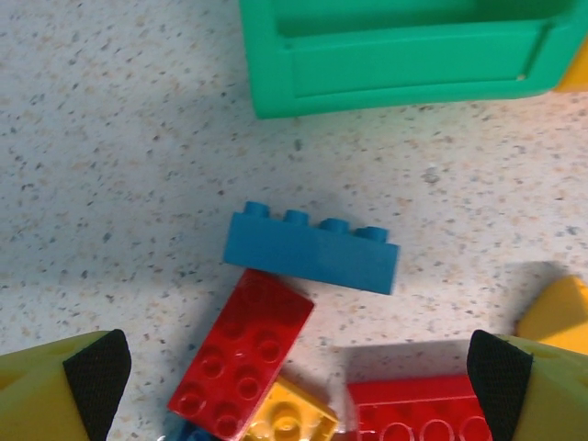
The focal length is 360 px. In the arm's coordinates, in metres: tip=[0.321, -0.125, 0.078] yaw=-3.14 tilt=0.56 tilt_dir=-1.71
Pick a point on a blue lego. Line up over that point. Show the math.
Blue lego: at (323, 253)
Where the gripper would land: (289, 316)
Error right in the picture ~ 0.012 m
Error up in the picture ~ 0.025 m
Picture right, in the arm's axes = (cos(yaw), sin(yaw)) = (cos(-3.14), sin(-3.14)) = (-1.000, -0.002)
Picture up, in the arm's axes = (-sin(yaw), cos(yaw)) = (0.002, -1.000)
Move = error right * picture right + error up * picture up = 0.012 * (-1.000, -0.002) + 0.025 * (0.002, -1.000) = (-0.012, -0.025) m
Target = tip + move = (0.321, -0.125) + (-0.012, -0.025) = (0.309, -0.150) m
Distance to move = sqrt((-0.012)**2 + (-0.025)**2) = 0.028 m
Lined up before the move (within 0.02 m)? 0.028 >= 0.02, so no
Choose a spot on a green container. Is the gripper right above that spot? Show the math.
Green container: at (323, 55)
Where the gripper would land: (289, 316)
Error right in the picture ~ 0.011 m
Error up in the picture ~ 0.093 m
Picture right, in the arm's axes = (cos(yaw), sin(yaw)) = (cos(-3.14), sin(-3.14)) = (-1.000, -0.002)
Picture up, in the arm's axes = (-sin(yaw), cos(yaw)) = (0.002, -1.000)
Move = error right * picture right + error up * picture up = 0.011 * (-1.000, -0.002) + 0.093 * (0.002, -1.000) = (-0.011, -0.093) m
Target = tip + move = (0.321, -0.125) + (-0.011, -0.093) = (0.310, -0.218) m
Distance to move = sqrt((-0.011)**2 + (-0.093)**2) = 0.094 m
Lined up (within 0.02 m)? 0.094 >= 0.02, so no
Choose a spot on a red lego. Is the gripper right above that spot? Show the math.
Red lego: at (227, 380)
Where the gripper would land: (289, 316)
Error right in the picture ~ -0.023 m
Error up in the picture ~ -0.024 m
Picture right, in the arm's axes = (cos(yaw), sin(yaw)) = (cos(-3.14), sin(-3.14)) = (-1.000, -0.002)
Picture up, in the arm's axes = (-sin(yaw), cos(yaw)) = (0.002, -1.000)
Move = error right * picture right + error up * picture up = -0.023 * (-1.000, -0.002) + (-0.024) * (0.002, -1.000) = (0.023, 0.024) m
Target = tip + move = (0.321, -0.125) + (0.023, 0.024) = (0.344, -0.101) m
Distance to move = sqrt(0.023**2 + 0.024**2) = 0.033 m
Lined up (within 0.02 m)? 0.033 >= 0.02, so no
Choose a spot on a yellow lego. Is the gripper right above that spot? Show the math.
Yellow lego: at (290, 415)
Where the gripper would land: (289, 316)
Error right in the picture ~ 0.002 m
Error up in the picture ~ -0.042 m
Picture right, in the arm's axes = (cos(yaw), sin(yaw)) = (cos(-3.14), sin(-3.14)) = (-1.000, -0.002)
Picture up, in the arm's axes = (-sin(yaw), cos(yaw)) = (0.002, -1.000)
Move = error right * picture right + error up * picture up = 0.002 * (-1.000, -0.002) + (-0.042) * (0.002, -1.000) = (-0.002, 0.042) m
Target = tip + move = (0.321, -0.125) + (-0.002, 0.042) = (0.319, -0.083) m
Distance to move = sqrt((-0.002)**2 + 0.042**2) = 0.042 m
Lined up (within 0.02 m)? 0.042 >= 0.02, so no
